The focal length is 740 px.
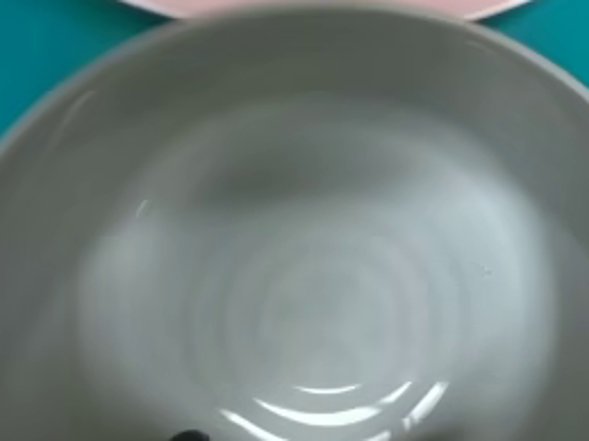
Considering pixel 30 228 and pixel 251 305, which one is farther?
pixel 251 305

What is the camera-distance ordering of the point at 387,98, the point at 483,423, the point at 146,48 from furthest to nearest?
the point at 483,423 → the point at 387,98 → the point at 146,48

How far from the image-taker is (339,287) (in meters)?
0.156

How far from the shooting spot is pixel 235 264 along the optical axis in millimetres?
155

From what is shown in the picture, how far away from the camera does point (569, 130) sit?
119 millimetres

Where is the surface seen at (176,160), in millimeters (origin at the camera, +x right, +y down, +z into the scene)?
(-21, -11, 144)

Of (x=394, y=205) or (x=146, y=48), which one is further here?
(x=394, y=205)

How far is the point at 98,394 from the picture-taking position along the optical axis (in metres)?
0.149

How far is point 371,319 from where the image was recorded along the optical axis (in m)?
0.157

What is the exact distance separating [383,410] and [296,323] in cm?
2.7

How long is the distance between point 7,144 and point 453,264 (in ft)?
0.286

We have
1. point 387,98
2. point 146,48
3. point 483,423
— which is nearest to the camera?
point 146,48

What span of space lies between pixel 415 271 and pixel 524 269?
0.023 meters

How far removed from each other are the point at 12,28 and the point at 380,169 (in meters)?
0.075

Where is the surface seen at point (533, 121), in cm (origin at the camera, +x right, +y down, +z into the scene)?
(4.2, -1.7, 12.4)

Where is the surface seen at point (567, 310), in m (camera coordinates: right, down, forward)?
(0.055, 0.018, 0.141)

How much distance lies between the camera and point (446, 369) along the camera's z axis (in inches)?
6.24

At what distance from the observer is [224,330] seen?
0.158m

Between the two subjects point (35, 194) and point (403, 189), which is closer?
point (35, 194)

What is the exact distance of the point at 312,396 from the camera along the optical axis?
0.160 meters

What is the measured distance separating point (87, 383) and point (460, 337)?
0.074m

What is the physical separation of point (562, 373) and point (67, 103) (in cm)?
10.3

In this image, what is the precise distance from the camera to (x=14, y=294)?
125 millimetres
